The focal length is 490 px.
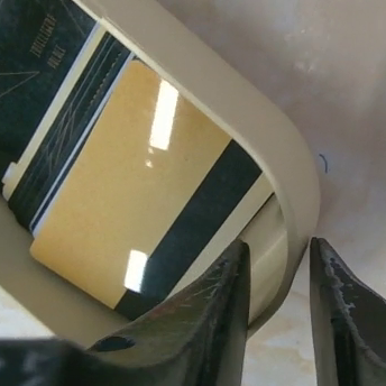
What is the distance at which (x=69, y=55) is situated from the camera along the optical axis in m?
0.176

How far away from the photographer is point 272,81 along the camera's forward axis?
6.14 inches

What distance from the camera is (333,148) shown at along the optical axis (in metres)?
0.154

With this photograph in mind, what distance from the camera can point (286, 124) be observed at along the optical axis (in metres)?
0.144

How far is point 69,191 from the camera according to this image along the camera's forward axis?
191mm

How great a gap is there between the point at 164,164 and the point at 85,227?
43mm

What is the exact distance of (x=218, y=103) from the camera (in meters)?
0.131

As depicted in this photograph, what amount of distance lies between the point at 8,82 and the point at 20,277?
0.072 metres

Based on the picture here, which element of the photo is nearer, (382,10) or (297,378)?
(382,10)

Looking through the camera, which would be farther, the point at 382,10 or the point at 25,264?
the point at 25,264

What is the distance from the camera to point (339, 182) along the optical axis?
15.7 centimetres

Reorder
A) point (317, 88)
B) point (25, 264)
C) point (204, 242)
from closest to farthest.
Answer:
point (317, 88) → point (204, 242) → point (25, 264)

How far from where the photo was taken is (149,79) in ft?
0.532

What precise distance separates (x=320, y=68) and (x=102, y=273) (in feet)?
0.369

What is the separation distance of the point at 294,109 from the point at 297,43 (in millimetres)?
21

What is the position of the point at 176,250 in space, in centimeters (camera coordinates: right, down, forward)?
(-0.5, 2.1, 18.2)

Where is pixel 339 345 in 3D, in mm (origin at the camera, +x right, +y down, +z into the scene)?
(23, 24, 73)

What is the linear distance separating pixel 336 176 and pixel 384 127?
0.023 m

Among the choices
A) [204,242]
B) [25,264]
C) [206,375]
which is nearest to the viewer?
[206,375]

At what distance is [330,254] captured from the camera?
4.81 inches

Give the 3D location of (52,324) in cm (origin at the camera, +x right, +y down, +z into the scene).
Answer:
(-5.0, 4.8, 19.2)

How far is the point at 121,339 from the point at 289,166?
76 mm
